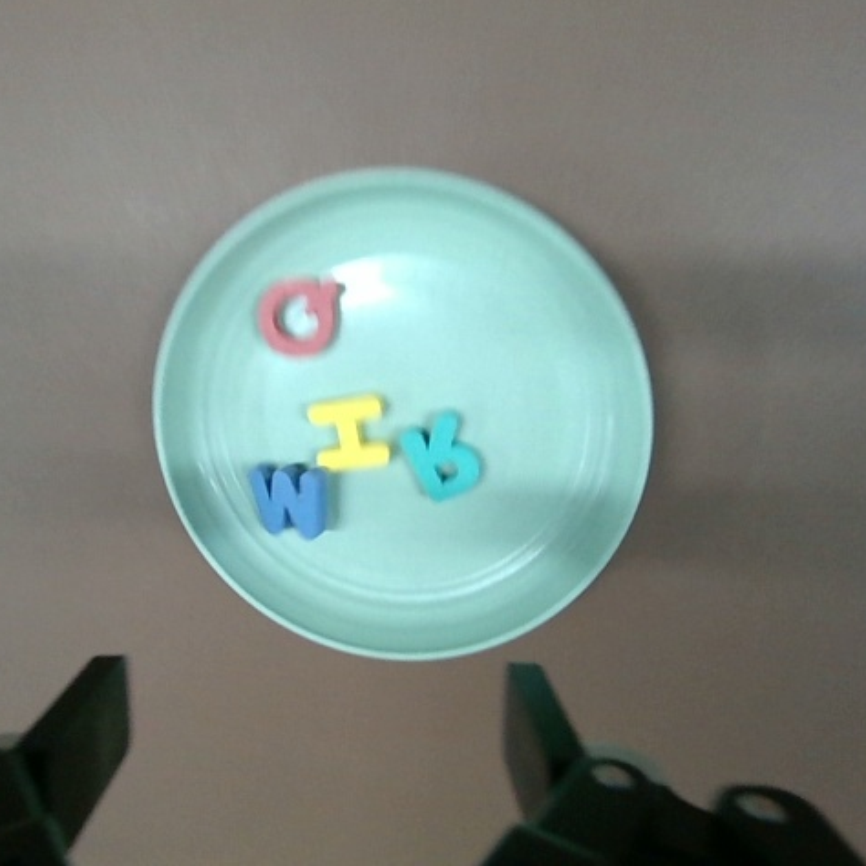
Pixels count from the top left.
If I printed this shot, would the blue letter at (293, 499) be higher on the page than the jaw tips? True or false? True.
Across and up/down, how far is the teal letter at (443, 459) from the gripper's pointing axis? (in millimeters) Move the gripper 43 mm right and 41 mm up.
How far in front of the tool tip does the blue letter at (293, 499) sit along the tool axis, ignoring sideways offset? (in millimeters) Around 148 mm forward.
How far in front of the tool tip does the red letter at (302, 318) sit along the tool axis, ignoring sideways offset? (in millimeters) Around 142 mm forward.
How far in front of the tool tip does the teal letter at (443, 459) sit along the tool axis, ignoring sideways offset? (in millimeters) Around 132 mm forward.
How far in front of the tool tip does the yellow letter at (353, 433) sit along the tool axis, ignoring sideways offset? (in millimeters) Around 138 mm forward.
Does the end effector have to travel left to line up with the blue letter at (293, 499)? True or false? True
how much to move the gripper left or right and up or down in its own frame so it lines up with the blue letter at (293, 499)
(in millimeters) The alignment correction needed for the blue letter at (293, 499) in gripper coordinates is 20 mm left and 21 mm up.
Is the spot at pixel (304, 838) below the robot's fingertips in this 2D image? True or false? True.
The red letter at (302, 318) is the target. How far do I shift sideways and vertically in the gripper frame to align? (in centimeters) The alignment correction needed for the red letter at (302, 318) in the gripper's own frame is 1.5 cm left and 9.9 cm up.
